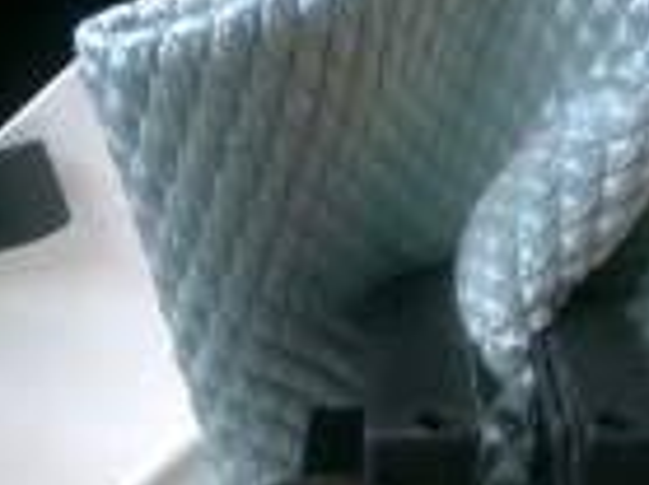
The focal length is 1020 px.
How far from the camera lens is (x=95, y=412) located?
305 millimetres

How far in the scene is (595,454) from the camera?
7.1 cm

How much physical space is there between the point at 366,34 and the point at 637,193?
1.09 inches

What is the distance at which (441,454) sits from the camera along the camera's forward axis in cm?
7.3

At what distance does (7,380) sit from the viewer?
293 millimetres

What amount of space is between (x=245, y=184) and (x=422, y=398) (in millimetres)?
24

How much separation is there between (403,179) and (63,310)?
0.224m

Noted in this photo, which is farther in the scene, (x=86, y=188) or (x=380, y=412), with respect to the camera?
(x=86, y=188)

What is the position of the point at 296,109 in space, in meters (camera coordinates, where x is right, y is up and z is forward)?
(-0.002, 0.011, 0.086)

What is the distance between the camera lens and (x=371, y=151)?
9.1 cm

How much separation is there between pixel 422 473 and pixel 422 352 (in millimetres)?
14

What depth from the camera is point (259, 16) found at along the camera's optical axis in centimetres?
8.3

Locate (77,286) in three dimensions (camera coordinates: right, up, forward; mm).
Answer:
(-72, -13, 301)

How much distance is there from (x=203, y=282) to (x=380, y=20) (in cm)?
2.7

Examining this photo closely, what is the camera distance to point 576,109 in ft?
0.302

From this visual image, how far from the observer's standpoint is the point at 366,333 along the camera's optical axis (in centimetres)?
9.7

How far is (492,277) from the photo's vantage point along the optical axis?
0.090 m

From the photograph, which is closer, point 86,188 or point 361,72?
point 361,72

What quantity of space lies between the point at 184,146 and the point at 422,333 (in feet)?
0.084

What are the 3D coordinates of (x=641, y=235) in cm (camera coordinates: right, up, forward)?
(3.1, 0.1, 9.7)
